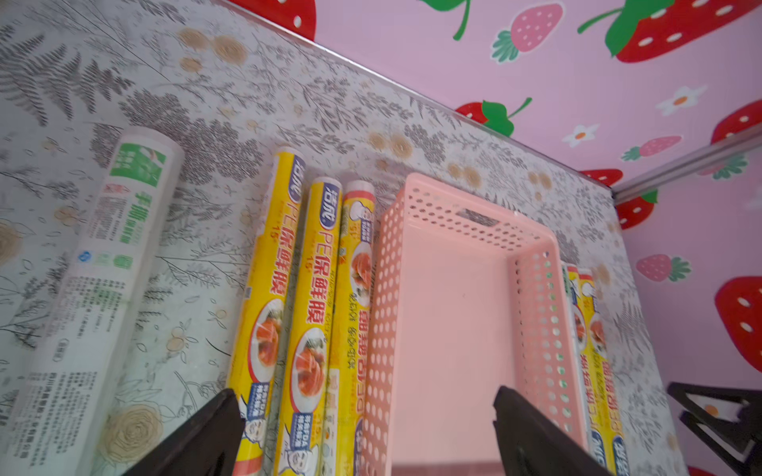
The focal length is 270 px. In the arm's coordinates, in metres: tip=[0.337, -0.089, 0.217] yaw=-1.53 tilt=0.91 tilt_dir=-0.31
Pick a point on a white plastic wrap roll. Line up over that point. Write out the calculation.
White plastic wrap roll: pixel (64, 399)
Going straight down, the gripper lands at: (297, 373)
Error right in the picture ≈ -0.149 m
Error up in the picture ≈ -0.010 m
Picture right, in the arm's axes = (cos(yaw), sin(yaw)) = (cos(-1.53), sin(-1.53)) = (0.041, -0.999)
Picture up, in the arm's axes = (-sin(yaw), cos(yaw)) = (0.999, 0.041)
Move = error right * picture right + error up * picture up = -0.149 * (0.041, -0.999) + (-0.010) * (0.999, 0.041) = (-0.016, 0.148) m
Goal = tip + move = (0.337, -0.089) + (-0.016, 0.148) = (0.321, 0.059) m
Length of the move = sqrt((-0.016)^2 + 0.148^2) = 0.149 m
Lined up already (within 0.02 m)? 0.149 >= 0.02, so no
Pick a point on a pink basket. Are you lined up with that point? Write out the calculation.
Pink basket: pixel (469, 323)
Going straight down, the gripper lands at: (297, 373)
Error right in the picture ≈ 0.233 m
Error up in the picture ≈ 0.052 m
Picture right, in the arm's axes = (cos(yaw), sin(yaw)) = (cos(-1.53), sin(-1.53)) = (0.041, -0.999)
Picture up, in the arm's axes = (-sin(yaw), cos(yaw)) = (0.999, 0.041)
Move = error right * picture right + error up * picture up = 0.233 * (0.041, -0.999) + 0.052 * (0.999, 0.041) = (0.062, -0.231) m
Goal = tip + move = (0.337, -0.089) + (0.062, -0.231) = (0.399, -0.320) m
Length of the move = sqrt(0.062^2 + (-0.231)^2) = 0.239 m
Lined up (within 0.02 m)? 0.239 >= 0.02, so no
